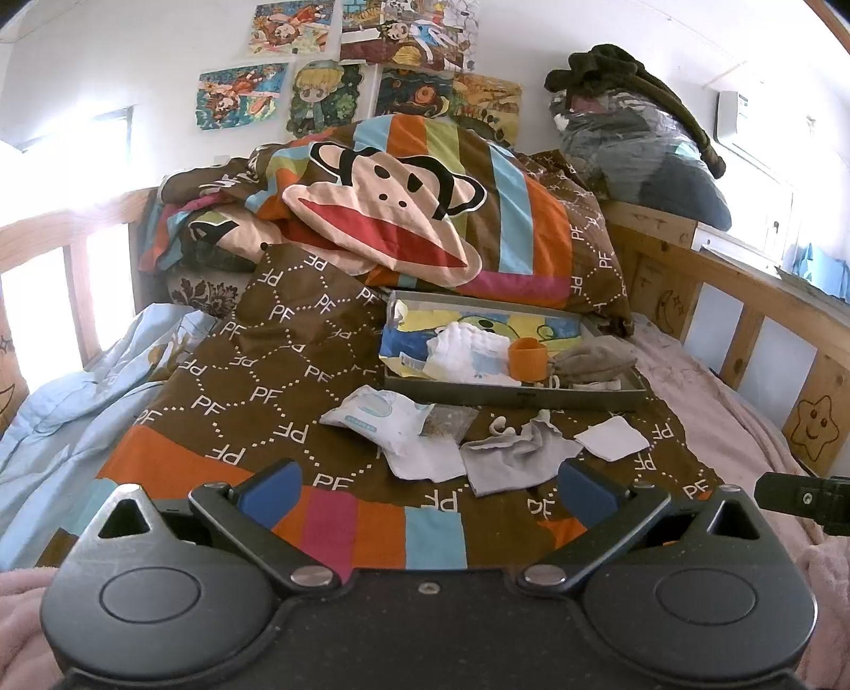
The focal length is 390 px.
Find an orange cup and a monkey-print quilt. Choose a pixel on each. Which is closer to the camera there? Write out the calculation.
Orange cup: at (526, 353), depth ≈ 51.1 cm
Monkey-print quilt: at (408, 202), depth ≈ 68.3 cm
Compare the depths: 51.1 < 68.3
Closer: orange cup
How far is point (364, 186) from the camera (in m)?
0.663
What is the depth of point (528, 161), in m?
1.060
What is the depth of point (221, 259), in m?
0.605
